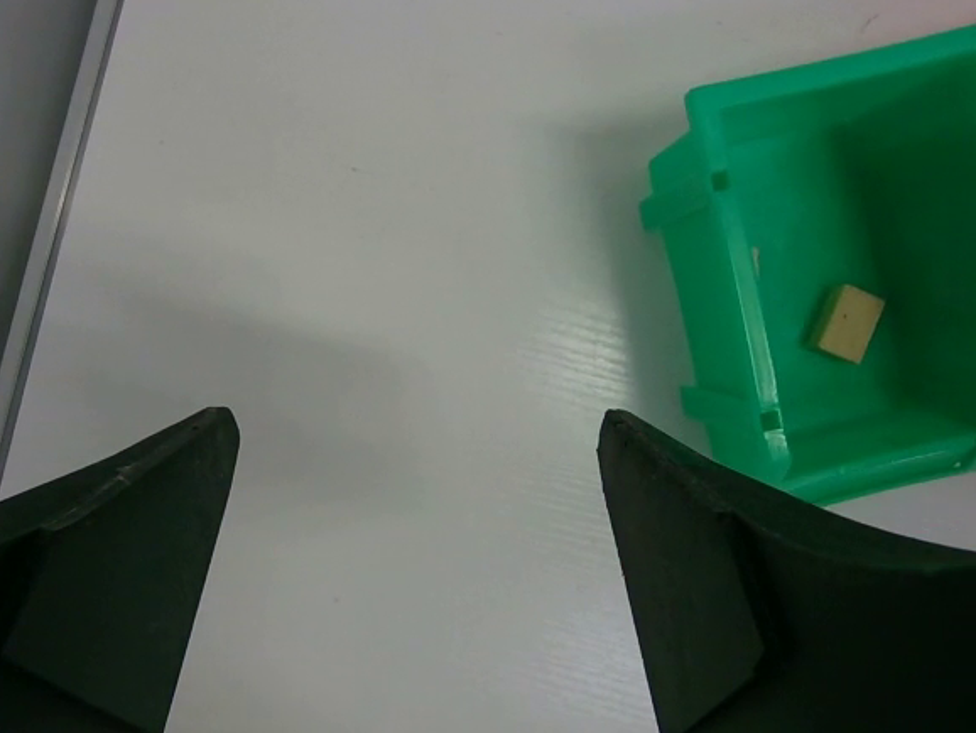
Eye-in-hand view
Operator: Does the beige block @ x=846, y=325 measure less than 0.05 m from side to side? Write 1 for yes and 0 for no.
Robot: 1
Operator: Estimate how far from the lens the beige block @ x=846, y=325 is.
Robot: 0.293 m
